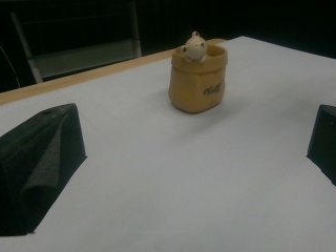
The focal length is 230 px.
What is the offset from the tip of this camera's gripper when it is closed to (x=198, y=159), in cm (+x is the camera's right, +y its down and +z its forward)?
(2.4, 4.5, 17.0)

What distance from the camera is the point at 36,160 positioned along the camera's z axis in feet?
0.22

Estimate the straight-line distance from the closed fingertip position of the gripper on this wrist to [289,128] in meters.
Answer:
0.27

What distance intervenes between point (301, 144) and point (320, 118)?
24.9cm

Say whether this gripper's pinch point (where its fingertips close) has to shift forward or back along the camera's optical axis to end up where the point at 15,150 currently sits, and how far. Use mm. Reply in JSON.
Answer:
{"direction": "back", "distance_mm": 48}

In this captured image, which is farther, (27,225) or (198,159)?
(198,159)

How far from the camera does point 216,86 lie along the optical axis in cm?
36.3

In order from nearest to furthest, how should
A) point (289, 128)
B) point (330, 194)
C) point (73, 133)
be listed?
point (73, 133) → point (330, 194) → point (289, 128)

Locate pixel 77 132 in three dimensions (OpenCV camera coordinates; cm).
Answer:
(-3.3, 0.2, 8.6)

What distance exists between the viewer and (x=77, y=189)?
249 mm

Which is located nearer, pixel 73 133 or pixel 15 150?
pixel 15 150

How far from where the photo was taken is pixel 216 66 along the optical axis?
13.71 inches

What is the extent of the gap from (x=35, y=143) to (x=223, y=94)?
13.94 inches

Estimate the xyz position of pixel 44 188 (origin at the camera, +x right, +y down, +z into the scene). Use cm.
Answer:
(-3.6, 1.8, 6.9)

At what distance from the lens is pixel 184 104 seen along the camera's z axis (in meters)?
0.36

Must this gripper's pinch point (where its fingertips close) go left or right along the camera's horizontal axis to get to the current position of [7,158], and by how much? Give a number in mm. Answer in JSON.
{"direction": "left", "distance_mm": 51}

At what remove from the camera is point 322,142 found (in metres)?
0.08

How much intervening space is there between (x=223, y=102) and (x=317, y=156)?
307mm

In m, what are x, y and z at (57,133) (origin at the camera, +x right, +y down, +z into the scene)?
(-0.035, 0.003, 0.075)

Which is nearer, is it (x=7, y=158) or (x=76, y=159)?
(x=7, y=158)

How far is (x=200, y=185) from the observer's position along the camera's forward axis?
9.71 inches

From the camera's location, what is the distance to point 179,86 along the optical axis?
0.36 metres

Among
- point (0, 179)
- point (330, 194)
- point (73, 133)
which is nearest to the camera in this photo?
point (0, 179)

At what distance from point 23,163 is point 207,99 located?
0.32 m

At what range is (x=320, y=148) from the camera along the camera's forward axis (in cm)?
8.0

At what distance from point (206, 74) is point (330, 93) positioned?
0.25 metres
